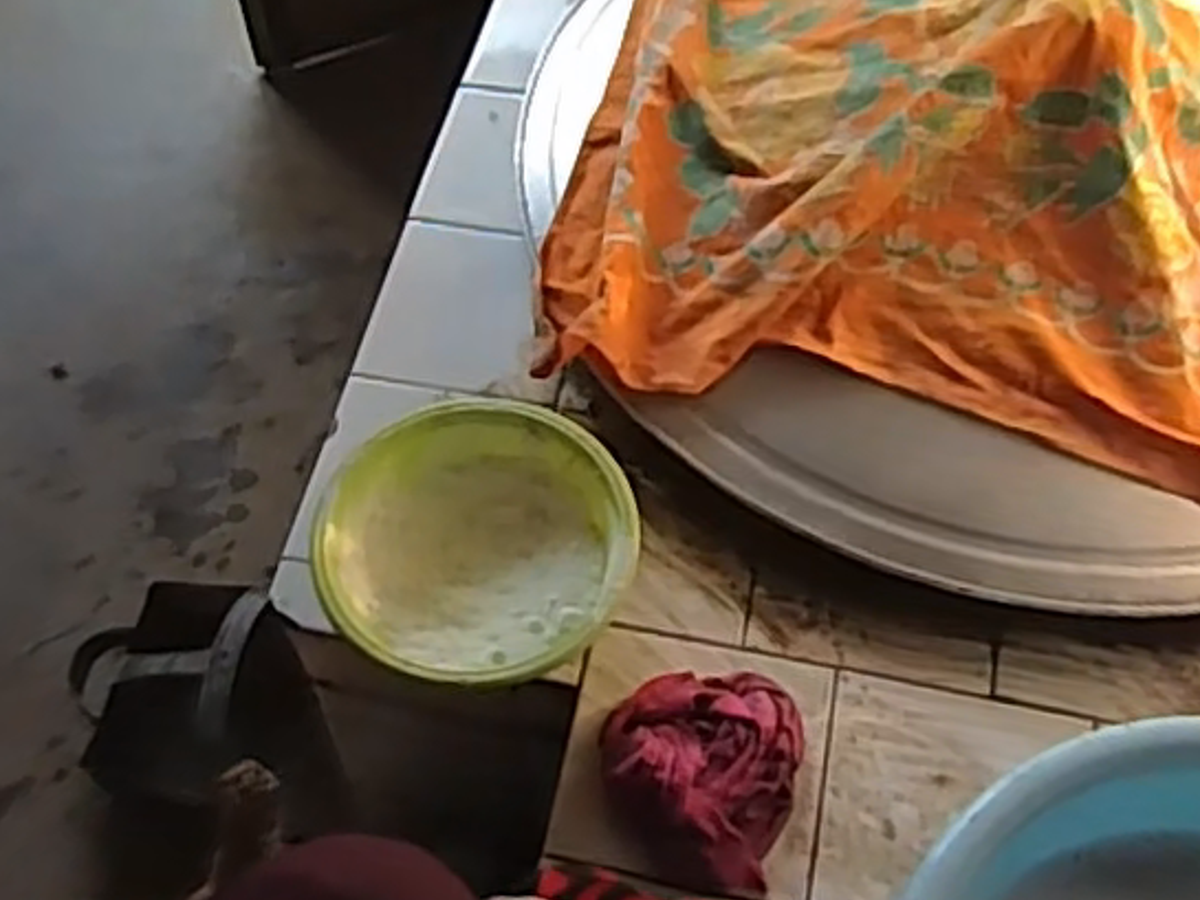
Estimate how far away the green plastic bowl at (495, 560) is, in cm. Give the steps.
Endpoints: (310, 541), (641, 541)
Actual size ≈ 20.7 cm
Size in pixels = 641 - 310 = 331 px
Focal length ≈ 1290 px
Depth = focal length × actual size / size in pixels = 1290 × 20.7 / 331 = 80.7 cm
